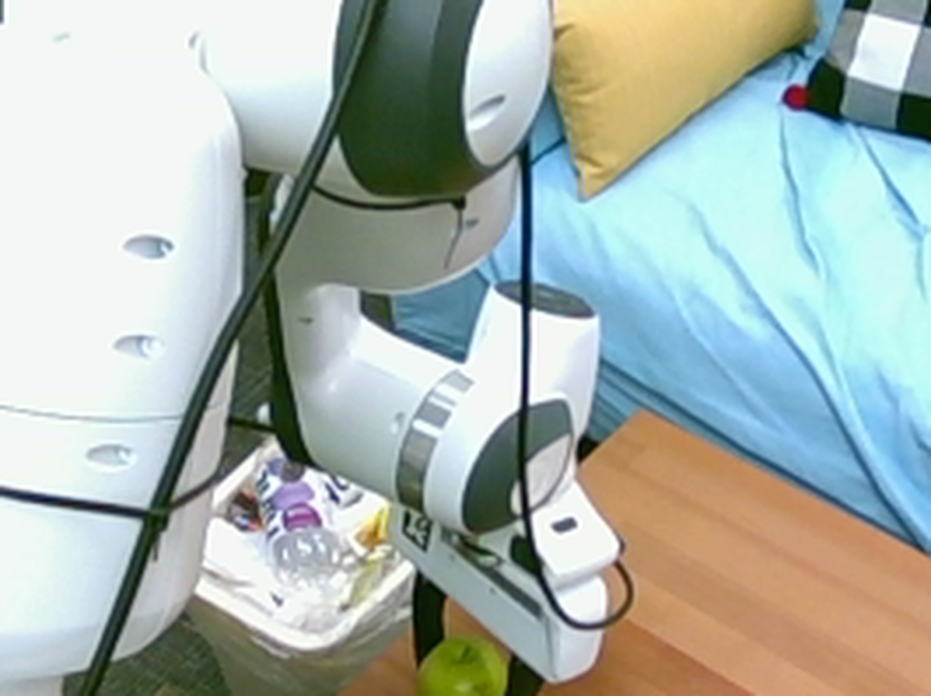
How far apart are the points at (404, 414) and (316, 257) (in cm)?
14.7
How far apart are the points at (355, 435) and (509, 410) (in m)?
0.096
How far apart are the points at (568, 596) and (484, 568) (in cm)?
8.5
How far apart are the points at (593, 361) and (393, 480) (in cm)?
15.9
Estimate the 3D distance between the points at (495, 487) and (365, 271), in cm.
18.4
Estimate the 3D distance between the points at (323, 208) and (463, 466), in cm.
20.0
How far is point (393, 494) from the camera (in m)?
0.858
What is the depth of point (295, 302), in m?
0.768
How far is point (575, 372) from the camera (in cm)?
88.7
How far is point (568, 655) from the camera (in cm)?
95.0
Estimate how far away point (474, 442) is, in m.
0.817
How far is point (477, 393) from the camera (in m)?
0.831
